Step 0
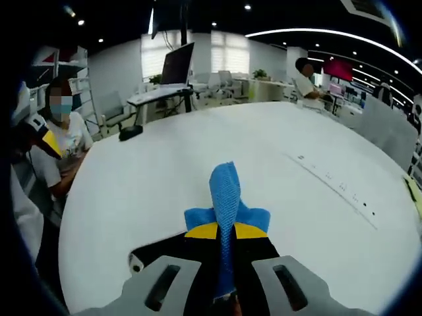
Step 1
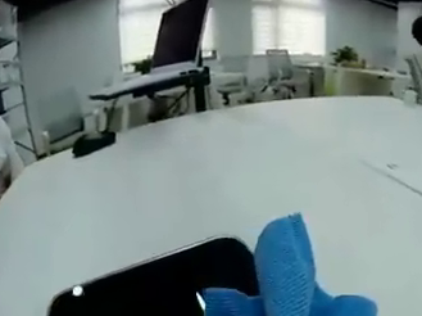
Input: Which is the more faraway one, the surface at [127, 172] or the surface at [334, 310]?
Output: the surface at [127, 172]
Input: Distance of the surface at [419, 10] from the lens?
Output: 3.81 m
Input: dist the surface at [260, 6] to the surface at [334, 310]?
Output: 5.22 m
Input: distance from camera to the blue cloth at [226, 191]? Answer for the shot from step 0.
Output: 0.13 m
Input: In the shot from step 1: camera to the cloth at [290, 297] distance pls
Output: 0.10 m
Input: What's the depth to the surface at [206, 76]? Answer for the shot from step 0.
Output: 3.76 m
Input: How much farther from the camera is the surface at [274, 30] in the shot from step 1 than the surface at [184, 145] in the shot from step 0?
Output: 4.19 m
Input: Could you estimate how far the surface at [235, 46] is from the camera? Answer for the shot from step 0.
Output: 3.69 m
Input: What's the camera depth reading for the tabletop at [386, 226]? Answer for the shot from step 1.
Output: 0.18 m
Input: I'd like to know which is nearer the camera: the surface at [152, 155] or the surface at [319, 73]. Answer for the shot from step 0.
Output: the surface at [152, 155]
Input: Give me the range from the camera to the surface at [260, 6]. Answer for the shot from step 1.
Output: 4.40 m
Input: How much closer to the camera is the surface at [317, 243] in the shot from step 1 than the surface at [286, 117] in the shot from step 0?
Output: 0.36 m
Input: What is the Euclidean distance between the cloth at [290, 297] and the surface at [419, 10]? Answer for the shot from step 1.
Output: 6.38 m
